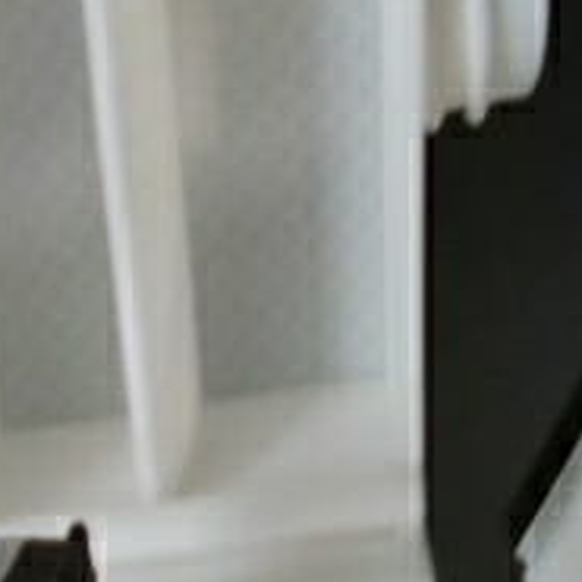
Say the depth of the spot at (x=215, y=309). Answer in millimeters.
154 millimeters

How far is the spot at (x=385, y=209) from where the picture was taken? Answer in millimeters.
145 millimeters

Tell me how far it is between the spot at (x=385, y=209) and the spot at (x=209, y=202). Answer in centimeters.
5.2 centimeters

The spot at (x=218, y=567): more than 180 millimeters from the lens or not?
No

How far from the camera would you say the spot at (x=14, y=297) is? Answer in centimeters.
15.6 centimeters

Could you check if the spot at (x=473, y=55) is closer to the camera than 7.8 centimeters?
No

